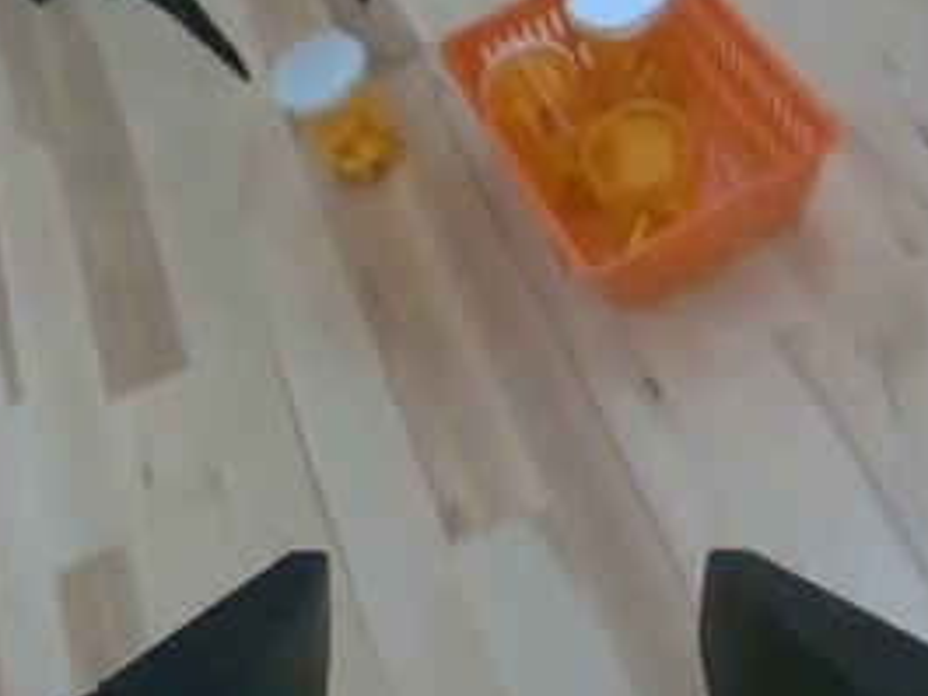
(1) Which way, right or left, is the correct direction to pan the camera to centre the orange basket at pixel (x=768, y=131)?
Solution: Right
(2) To drag the pill bottle at pixel (x=323, y=92) toward the middle of the image, which side of it do you hold, right or left?
Solution: Right
